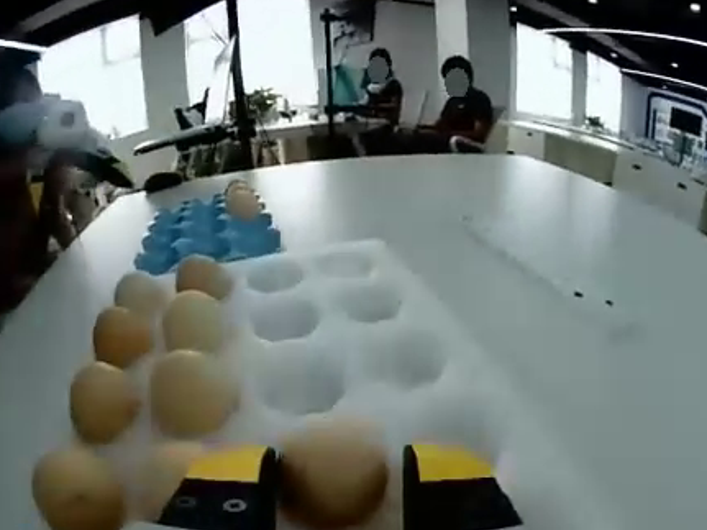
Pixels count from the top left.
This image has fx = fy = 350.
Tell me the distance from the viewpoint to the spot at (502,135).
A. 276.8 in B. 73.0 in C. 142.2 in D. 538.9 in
C

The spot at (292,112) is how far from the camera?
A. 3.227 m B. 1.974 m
A

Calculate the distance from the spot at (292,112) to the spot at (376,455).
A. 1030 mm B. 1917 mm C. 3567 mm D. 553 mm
C

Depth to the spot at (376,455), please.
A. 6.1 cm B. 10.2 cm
B

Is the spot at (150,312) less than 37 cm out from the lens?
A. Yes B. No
A

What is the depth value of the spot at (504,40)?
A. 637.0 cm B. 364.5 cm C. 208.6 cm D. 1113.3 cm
B

